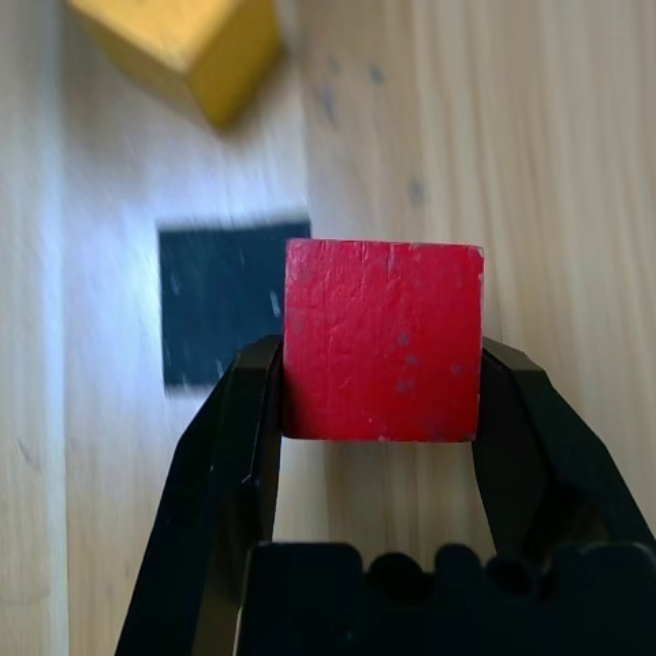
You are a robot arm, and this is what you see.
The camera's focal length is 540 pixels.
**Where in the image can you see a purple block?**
no purple block visible

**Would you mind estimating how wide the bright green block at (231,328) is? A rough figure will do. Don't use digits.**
no bright green block in view

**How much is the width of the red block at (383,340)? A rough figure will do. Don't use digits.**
four centimetres

